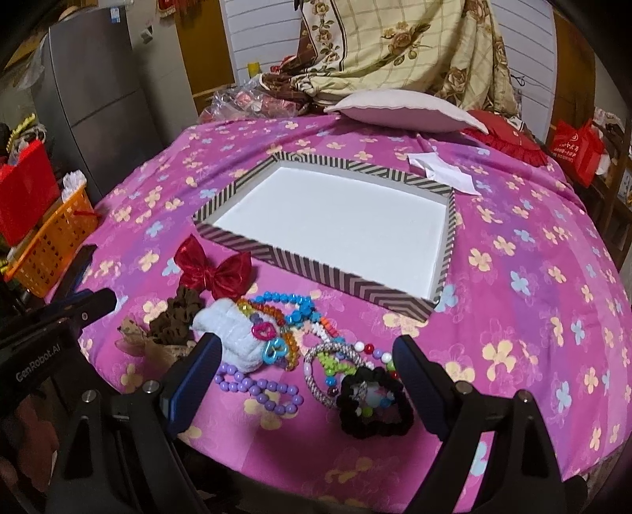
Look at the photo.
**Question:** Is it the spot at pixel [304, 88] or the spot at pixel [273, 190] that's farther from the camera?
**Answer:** The farther one is the spot at pixel [304, 88].

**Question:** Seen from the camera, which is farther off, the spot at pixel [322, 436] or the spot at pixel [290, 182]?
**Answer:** The spot at pixel [290, 182] is the farther one.

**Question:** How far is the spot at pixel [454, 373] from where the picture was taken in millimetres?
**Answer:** 180 millimeters from the camera.

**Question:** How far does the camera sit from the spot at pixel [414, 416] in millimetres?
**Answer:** Approximately 164 millimeters.

